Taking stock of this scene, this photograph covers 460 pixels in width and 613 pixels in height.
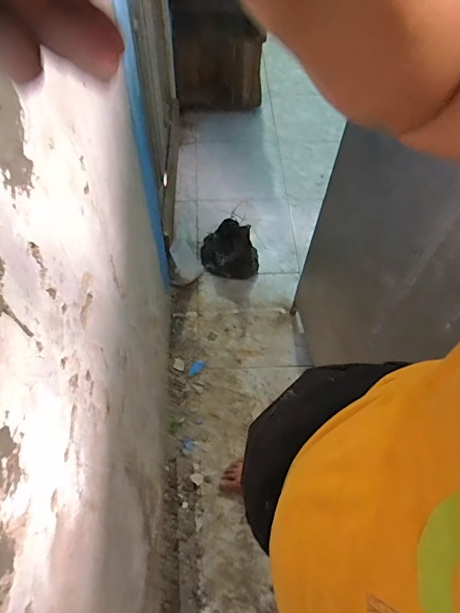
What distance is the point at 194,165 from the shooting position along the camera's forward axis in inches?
79.47

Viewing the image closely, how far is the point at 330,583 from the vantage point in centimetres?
32.7

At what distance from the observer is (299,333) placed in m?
1.54

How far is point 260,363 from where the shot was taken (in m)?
1.51

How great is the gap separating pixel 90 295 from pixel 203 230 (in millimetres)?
1346

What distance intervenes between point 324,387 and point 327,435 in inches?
3.73

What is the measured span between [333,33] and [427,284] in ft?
1.99

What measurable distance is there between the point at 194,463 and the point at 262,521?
35.30 inches

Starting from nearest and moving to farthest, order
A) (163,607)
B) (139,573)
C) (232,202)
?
1. (139,573)
2. (163,607)
3. (232,202)

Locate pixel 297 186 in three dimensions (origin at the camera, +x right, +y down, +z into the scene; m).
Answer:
(0.301, -0.534, 1.957)

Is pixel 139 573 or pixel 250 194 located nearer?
pixel 139 573

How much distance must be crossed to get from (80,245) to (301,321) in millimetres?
1086

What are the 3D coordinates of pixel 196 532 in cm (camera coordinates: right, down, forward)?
(-9.2, 62.7, 121.6)

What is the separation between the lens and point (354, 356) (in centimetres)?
103.3

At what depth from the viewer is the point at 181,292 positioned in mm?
1606

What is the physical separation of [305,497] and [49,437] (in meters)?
0.24

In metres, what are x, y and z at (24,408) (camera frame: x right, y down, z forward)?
(-0.167, 0.083, 0.357)

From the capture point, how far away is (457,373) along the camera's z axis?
10.43 inches

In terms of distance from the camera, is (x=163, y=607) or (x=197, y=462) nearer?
(x=163, y=607)

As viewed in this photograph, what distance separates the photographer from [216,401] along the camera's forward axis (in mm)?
1422

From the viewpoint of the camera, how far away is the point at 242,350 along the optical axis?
151.9 centimetres

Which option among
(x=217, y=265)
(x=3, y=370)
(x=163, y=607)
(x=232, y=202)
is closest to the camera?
(x=3, y=370)

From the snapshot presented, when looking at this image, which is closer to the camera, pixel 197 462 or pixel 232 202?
pixel 197 462
